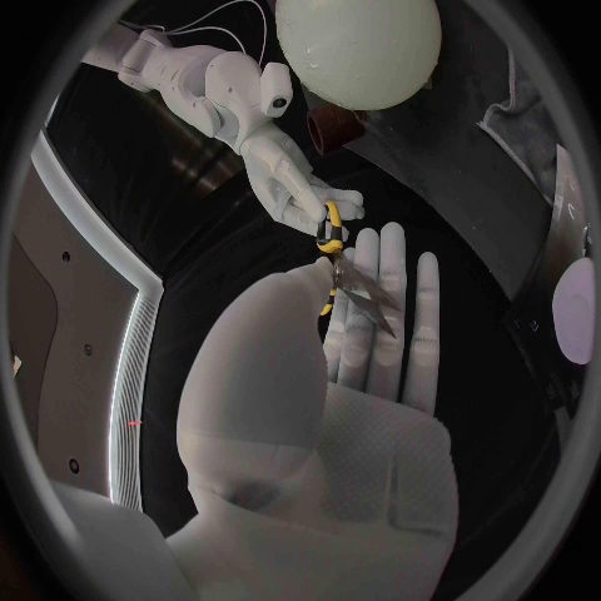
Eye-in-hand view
Is the surface at (264, 236) set back farther from the camera than the surface at (160, 318)?
Answer:
Nope.
Is the surface at (417, 133) set back farther from the camera than the surface at (149, 282)?
Answer:
Nope.
Is the surface at (341, 140) set back farther from the camera than the surface at (244, 286)?
Answer:
Nope.
dist the surface at (160, 318) to the surface at (341, 140)?
Answer:
Best guess: 1390 millimetres.
Give the depth of the surface at (189, 233) relative to the camera.
Answer:
That's 1092 millimetres.
distance from the surface at (189, 233) to the surface at (149, 282)?
Answer:
Straight line: 501 millimetres.
